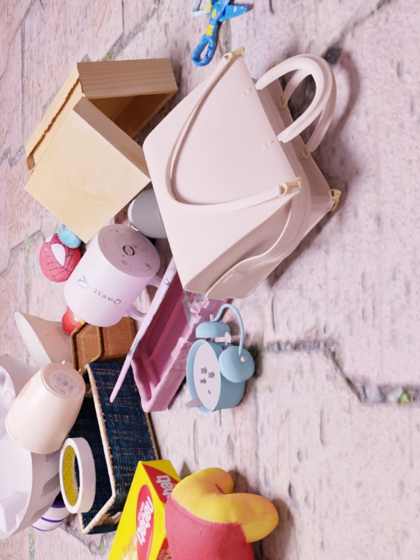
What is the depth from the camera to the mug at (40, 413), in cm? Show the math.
Edge pixels: (71, 365), (22, 448)
Physical size across the line of sight ≈ 12.7 cm
Size in the image = √((71 − 22)² + (448 − 365)²) = 96 px
Focal length ≈ 710 px
Depth = focal length × physical size ÷ size in the image = 710 × 12.7 ÷ 96 = 93.9 cm
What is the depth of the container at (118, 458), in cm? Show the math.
Edge pixels: (92, 362), (113, 531)
Physical size across the line of sight ≈ 22.6 cm
Size in the image = √((113 − 92)² + (531 − 362)²) = 170 px
Depth = focal length × physical size ÷ size in the image = 710 × 22.6 ÷ 170 = 94.4 cm
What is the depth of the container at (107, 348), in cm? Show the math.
Edge pixels: (70, 341), (136, 330)
Physical size across the line of sight ≈ 9.3 cm
Size in the image = √((136 − 70)² + (341 − 330)²) = 67 px
Depth = focal length × physical size ÷ size in the image = 710 × 9.3 ÷ 67 = 98.6 cm
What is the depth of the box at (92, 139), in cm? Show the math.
Edge pixels: (168, 58), (64, 224)
Physical size across the line of sight ≈ 25.3 cm
Size in the image = √((168 − 64)² + (224 − 58)²) = 196 px
Depth = focal length × physical size ÷ size in the image = 710 × 25.3 ÷ 196 = 91.6 cm
